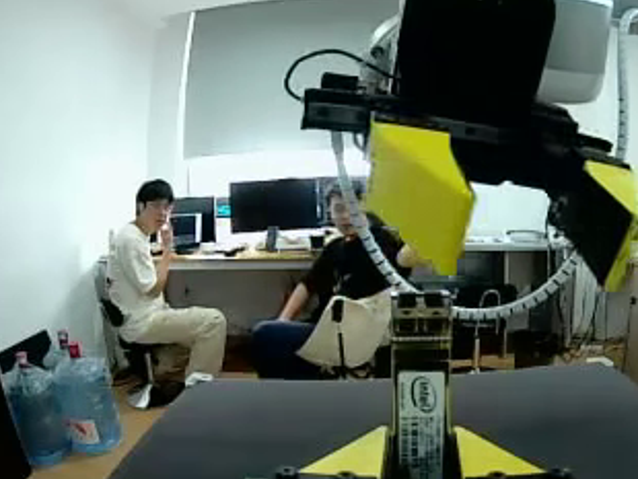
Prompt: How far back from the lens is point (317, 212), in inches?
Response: 111.7

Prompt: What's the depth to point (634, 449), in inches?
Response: 13.4

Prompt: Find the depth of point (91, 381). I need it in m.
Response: 1.622

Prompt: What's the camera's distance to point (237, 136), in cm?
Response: 307.9

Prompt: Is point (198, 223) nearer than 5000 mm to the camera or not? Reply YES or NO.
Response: YES

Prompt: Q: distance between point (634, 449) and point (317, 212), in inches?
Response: 100.5

